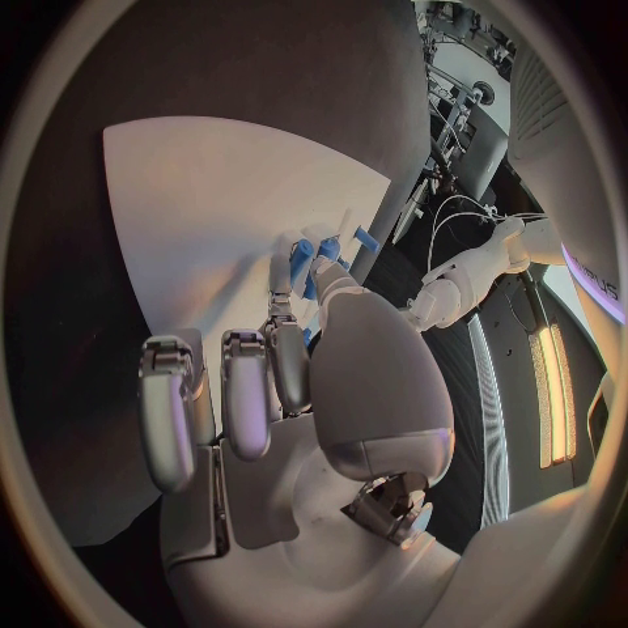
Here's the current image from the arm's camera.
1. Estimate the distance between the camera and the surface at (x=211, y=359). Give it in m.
0.151
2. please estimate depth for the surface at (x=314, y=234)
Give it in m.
0.157
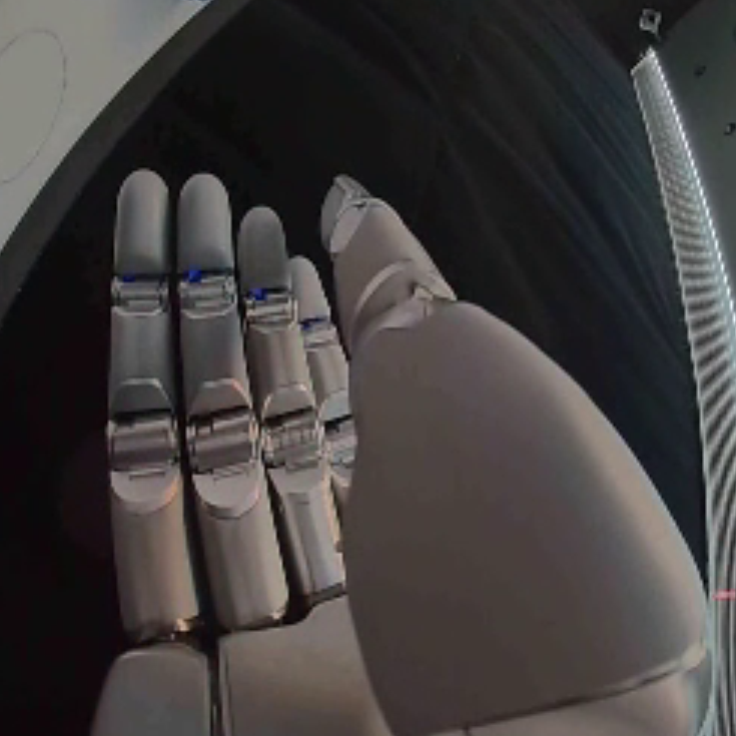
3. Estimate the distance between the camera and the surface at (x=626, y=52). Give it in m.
2.440
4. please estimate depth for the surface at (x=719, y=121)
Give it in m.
1.645
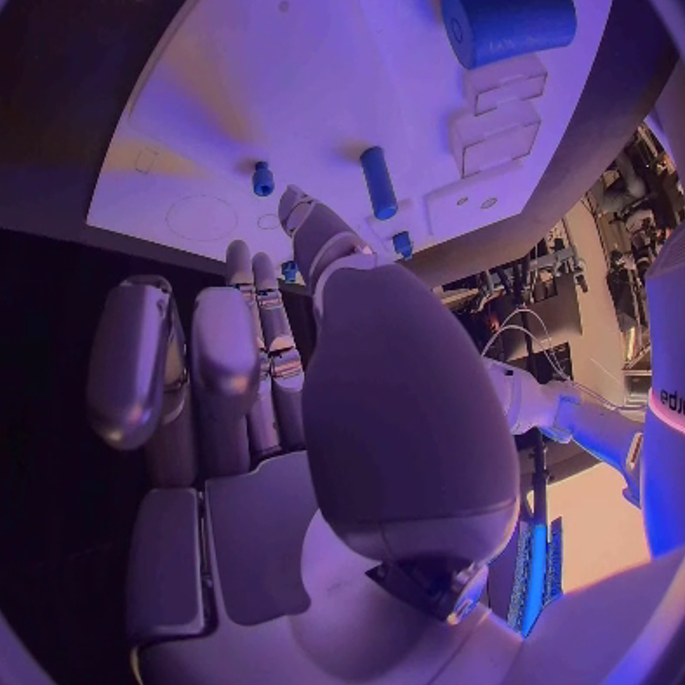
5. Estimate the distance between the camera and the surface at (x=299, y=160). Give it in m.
0.138
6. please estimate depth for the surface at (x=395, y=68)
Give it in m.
0.088
